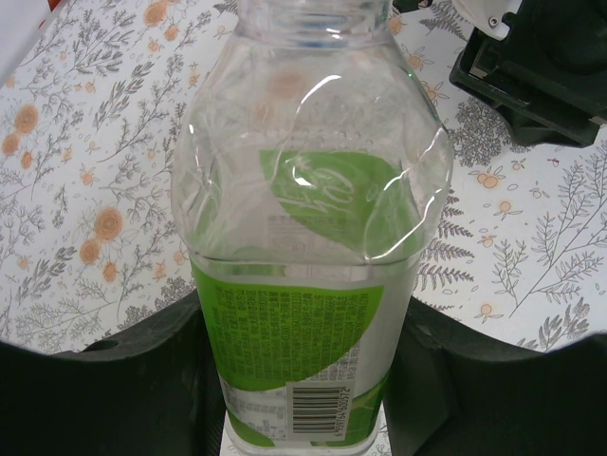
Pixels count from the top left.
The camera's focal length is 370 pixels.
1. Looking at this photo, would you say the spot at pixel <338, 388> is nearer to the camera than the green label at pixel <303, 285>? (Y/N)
N
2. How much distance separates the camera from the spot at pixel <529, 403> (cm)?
4.4 centimeters
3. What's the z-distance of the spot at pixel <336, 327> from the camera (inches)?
3.2 inches
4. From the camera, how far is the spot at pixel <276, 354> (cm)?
8.6 centimeters
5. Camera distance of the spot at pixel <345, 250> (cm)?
7.1 centimeters
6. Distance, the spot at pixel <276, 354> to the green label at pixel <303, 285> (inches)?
0.9 inches
